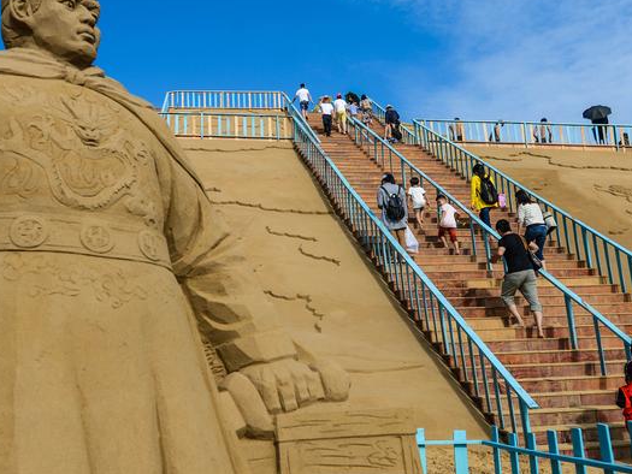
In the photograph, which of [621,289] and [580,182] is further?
[580,182]

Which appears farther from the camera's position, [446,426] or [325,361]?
[446,426]

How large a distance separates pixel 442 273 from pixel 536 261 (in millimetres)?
1217

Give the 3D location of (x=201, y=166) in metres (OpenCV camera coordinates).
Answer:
(-2.28, -1.40, 13.85)

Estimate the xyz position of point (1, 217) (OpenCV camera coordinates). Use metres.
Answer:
(-1.03, -0.06, 2.24)

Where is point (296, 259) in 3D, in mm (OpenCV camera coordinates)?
(-291, 319, 10336)

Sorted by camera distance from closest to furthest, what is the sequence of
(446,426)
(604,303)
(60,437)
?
(60,437)
(446,426)
(604,303)

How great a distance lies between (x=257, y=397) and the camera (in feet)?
8.45

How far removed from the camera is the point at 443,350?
7.91 meters

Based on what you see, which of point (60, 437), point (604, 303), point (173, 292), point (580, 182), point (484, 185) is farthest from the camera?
point (580, 182)

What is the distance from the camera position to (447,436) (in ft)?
22.2

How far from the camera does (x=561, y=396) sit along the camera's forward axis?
7.22 meters

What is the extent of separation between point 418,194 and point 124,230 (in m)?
9.66

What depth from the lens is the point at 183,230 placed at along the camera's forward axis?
2.90 metres

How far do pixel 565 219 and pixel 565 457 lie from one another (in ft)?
26.2

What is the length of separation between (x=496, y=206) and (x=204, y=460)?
1105cm

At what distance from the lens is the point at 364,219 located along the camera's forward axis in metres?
11.1

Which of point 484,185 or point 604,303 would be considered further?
point 484,185

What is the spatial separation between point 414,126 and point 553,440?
14.9 meters

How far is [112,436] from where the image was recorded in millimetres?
2131

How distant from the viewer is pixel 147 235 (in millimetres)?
2505

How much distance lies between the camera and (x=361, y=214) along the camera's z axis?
36.8 feet

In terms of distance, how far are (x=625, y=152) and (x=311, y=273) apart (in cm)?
1383
